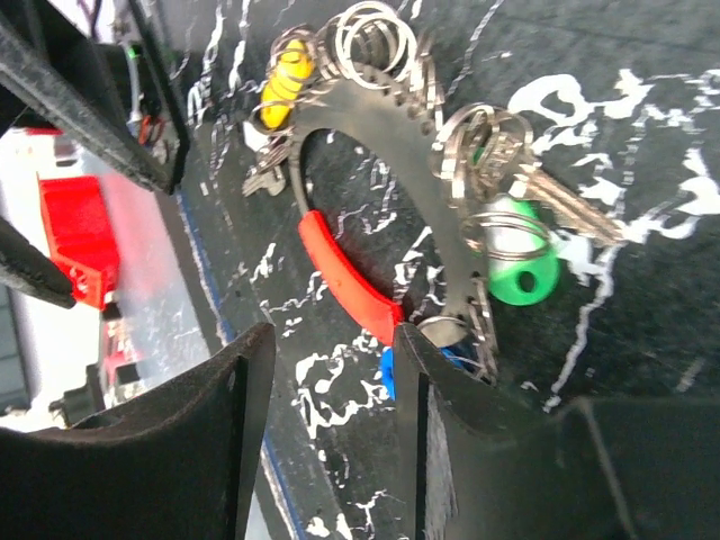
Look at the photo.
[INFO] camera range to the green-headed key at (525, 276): 13.8 centimeters
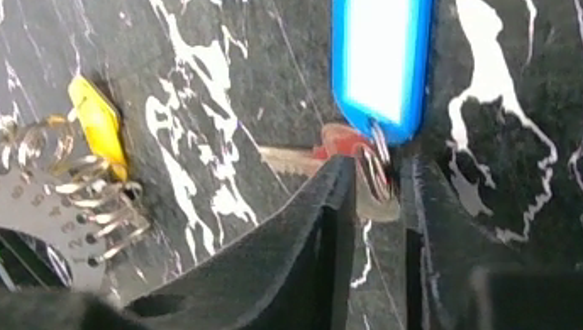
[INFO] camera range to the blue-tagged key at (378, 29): 13.7 centimeters
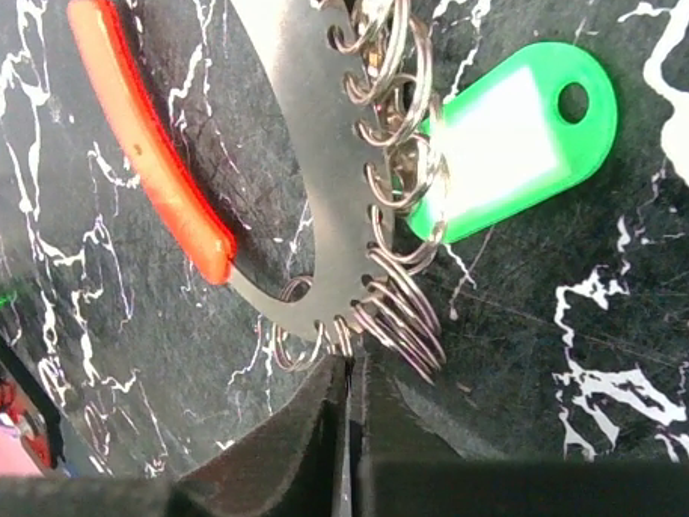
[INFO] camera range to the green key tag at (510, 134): 10.3 centimeters
